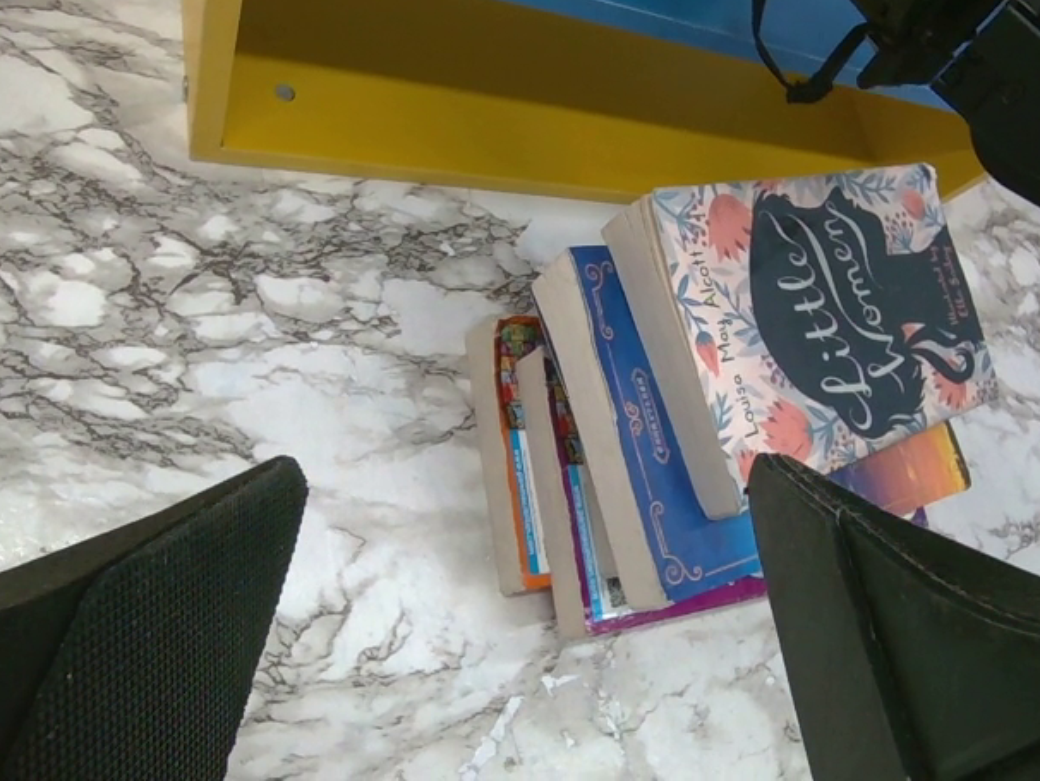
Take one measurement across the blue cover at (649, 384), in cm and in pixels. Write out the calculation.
Physical size ≈ 14.3 cm
Edges: (604, 248), (717, 585)
Size in pixels = √((717 - 604)² + (585 - 248)²) = 355 px
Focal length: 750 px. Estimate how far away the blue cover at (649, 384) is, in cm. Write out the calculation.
Depth = focal length × physical size / size in pixels = 750 × 14.3 / 355 = 30.2 cm
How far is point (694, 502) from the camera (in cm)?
29.7
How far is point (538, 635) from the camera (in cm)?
35.0
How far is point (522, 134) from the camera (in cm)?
43.2
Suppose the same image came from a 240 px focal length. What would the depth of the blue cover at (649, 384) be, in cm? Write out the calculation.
Depth = focal length × physical size / size in pixels = 240 × 14.3 / 355 = 9.7 cm
